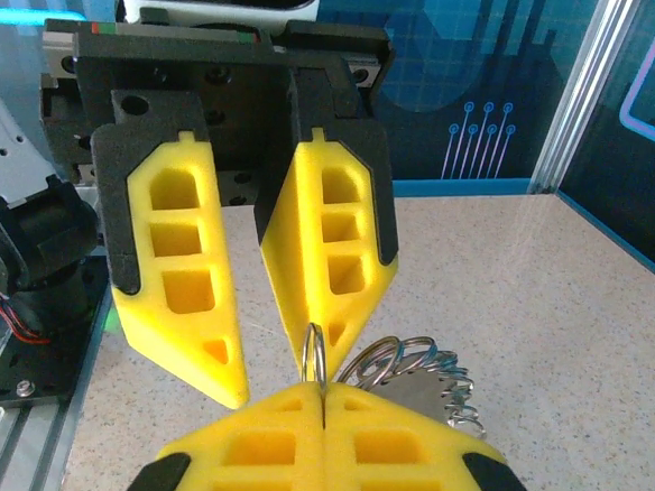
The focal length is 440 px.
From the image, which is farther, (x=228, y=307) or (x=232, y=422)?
(x=228, y=307)

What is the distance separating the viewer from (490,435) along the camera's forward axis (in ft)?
1.264

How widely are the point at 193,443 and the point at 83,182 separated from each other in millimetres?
108

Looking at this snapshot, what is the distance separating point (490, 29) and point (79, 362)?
0.716 m

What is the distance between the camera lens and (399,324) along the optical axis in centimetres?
48.7

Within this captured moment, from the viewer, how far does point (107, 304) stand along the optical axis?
0.468 meters

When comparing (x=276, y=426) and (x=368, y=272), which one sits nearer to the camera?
(x=276, y=426)

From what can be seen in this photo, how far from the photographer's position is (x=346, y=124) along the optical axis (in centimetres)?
11.8

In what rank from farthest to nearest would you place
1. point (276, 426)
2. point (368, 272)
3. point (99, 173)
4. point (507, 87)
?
point (507, 87) → point (368, 272) → point (99, 173) → point (276, 426)

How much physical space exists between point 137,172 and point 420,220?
608mm

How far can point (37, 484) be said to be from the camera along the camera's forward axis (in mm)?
315

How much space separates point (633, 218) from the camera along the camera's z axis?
0.694m

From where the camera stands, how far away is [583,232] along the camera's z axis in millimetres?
692

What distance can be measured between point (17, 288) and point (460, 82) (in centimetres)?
67.5

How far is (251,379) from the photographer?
1.344 ft

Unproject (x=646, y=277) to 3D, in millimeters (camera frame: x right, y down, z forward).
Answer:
(437, 44, 606)

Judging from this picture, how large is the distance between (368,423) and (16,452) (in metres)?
0.382

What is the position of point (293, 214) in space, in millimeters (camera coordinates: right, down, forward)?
(-9, -8, 118)

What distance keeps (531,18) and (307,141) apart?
734 mm

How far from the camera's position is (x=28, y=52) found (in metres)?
0.558

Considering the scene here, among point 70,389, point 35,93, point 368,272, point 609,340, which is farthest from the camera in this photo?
point 35,93

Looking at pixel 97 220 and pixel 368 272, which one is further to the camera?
pixel 97 220

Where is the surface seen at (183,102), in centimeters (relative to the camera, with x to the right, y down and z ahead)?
(-3.6, -3.6, 10.8)
